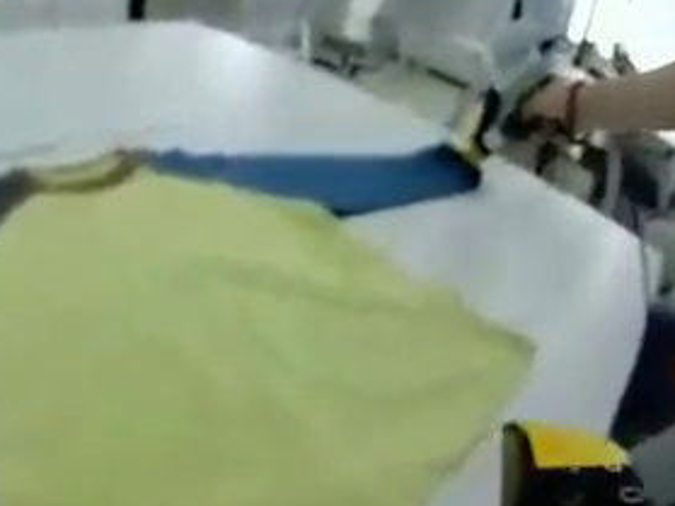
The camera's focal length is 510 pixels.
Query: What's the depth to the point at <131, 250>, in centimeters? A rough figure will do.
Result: Roughly 37 cm.
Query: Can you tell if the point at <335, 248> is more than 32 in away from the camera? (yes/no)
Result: No.
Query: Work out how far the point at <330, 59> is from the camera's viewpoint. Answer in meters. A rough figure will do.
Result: Maybe 3.63 m.
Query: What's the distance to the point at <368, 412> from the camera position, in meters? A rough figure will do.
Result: Somewhere near 0.31 m.
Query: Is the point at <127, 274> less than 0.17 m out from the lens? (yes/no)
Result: No.
